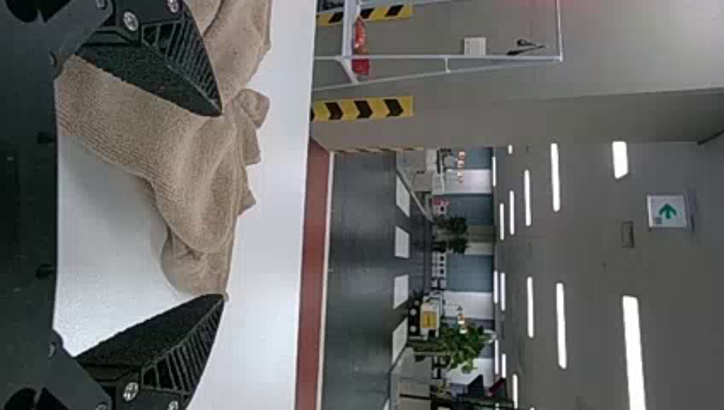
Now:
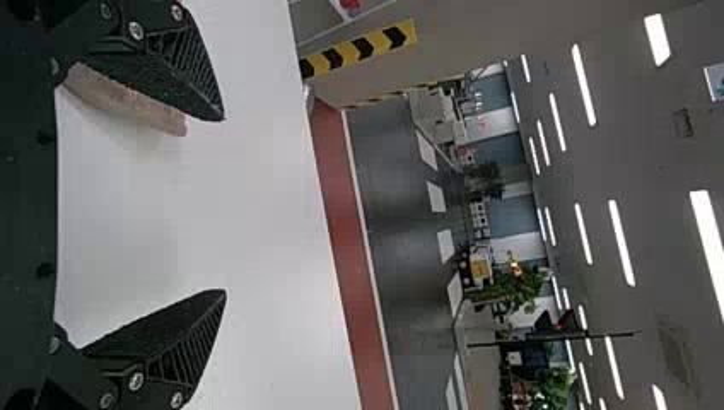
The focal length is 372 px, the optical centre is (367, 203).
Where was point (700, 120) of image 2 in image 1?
[641, 236]
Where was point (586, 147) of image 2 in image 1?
[548, 229]
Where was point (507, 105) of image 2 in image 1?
[488, 167]
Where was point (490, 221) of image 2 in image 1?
[449, 273]
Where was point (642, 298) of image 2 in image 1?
[570, 382]
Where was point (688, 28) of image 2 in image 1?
[644, 155]
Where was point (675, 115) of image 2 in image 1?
[623, 224]
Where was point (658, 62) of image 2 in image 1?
[617, 175]
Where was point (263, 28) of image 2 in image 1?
[286, 178]
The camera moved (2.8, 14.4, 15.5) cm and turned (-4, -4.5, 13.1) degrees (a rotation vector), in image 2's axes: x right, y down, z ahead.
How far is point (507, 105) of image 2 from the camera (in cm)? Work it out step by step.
Same point in image 1: (488, 167)
Lens distortion: small
Corrected for the turn = (488, 167) rotated by (4, 4.5, -13.1) degrees = (508, 108)
Shift in y = 108 − 105 = 3 px, too small to triangulate
Depth ≈ 1113.5 cm
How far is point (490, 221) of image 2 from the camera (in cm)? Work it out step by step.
Same point in image 1: (449, 273)
Lens distortion: small
Corrected for the turn = (449, 273) rotated by (4, 4.5, -13.1) degrees = (490, 224)
Shift in y = 224 − 221 = 3 px, too small to triangulate
Depth ≈ 1192.0 cm
